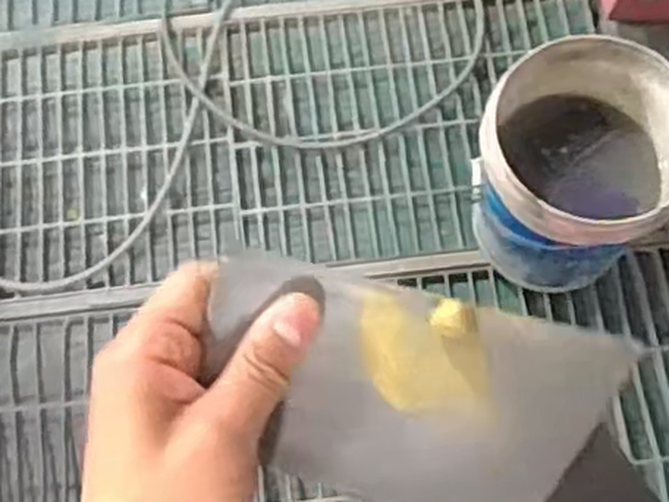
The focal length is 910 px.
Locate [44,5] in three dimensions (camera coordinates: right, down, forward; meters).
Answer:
(-0.601, -0.509, 1.883)

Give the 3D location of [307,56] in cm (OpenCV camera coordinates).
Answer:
(-5.4, -38.4, 179.2)

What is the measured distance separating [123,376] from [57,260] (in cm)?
145.6

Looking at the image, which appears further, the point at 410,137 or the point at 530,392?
the point at 410,137

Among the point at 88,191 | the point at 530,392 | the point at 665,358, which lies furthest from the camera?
the point at 88,191

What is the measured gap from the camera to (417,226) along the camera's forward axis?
1650mm

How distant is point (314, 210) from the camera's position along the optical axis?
1.68 meters

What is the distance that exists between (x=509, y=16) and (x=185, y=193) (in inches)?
28.45

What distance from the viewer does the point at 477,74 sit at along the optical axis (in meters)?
1.74

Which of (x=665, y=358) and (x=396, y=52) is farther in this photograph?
(x=396, y=52)

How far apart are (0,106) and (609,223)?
1.21m

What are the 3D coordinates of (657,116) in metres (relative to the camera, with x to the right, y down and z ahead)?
(0.492, -0.204, 1.380)

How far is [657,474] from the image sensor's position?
1516mm

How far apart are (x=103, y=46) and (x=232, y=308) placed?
5.320 feet

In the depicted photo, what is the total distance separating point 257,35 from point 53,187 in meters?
0.50

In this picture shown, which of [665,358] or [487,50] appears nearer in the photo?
[665,358]

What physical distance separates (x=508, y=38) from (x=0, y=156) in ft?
3.33

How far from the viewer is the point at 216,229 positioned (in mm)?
1679

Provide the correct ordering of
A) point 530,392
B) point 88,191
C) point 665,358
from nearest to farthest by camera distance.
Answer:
point 530,392 < point 665,358 < point 88,191

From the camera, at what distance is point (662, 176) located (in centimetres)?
140.6

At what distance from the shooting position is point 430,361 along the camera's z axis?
310mm

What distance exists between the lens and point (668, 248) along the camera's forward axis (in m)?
1.59

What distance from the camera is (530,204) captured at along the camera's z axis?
1291 mm
